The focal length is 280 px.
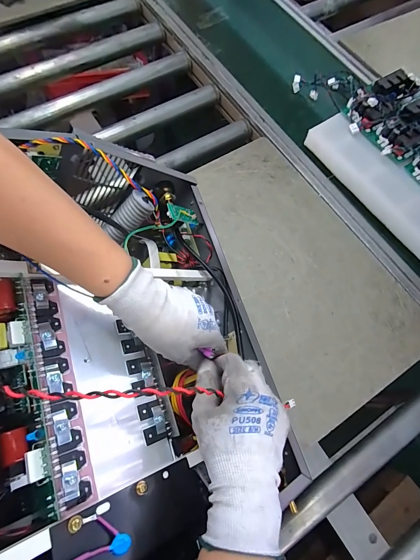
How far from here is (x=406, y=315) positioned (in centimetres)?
54.2

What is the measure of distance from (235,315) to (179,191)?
0.716ft

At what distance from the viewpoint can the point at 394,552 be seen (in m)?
0.42

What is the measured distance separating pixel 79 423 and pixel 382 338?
1.729 ft

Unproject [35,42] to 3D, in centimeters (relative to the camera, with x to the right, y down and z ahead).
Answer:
(-52.8, -71.8, 94.6)

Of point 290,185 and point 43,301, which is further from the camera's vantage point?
point 290,185

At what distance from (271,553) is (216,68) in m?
1.03

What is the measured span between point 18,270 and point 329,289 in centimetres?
50.8

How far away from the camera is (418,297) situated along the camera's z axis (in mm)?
559

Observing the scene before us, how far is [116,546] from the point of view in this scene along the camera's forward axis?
0.20 meters

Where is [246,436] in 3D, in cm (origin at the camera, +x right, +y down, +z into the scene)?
(3.0, 12.9, 22.0)

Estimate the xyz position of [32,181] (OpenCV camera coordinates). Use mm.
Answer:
(-126, -69, 213)

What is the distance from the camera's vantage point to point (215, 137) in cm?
74.6

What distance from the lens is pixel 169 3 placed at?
3.201 ft

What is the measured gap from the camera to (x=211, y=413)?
0.24 meters

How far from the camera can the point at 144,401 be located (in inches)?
10.91

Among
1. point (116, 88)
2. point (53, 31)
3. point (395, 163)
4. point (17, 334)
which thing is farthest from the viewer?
point (53, 31)

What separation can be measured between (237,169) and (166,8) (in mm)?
673

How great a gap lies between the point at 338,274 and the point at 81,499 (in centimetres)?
54.0

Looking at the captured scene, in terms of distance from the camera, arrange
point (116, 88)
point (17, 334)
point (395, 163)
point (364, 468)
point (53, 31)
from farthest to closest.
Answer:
1. point (53, 31)
2. point (116, 88)
3. point (395, 163)
4. point (364, 468)
5. point (17, 334)

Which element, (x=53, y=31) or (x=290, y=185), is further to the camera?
(x=53, y=31)

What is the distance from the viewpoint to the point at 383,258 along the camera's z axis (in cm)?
59.1

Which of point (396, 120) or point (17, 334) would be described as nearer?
point (17, 334)
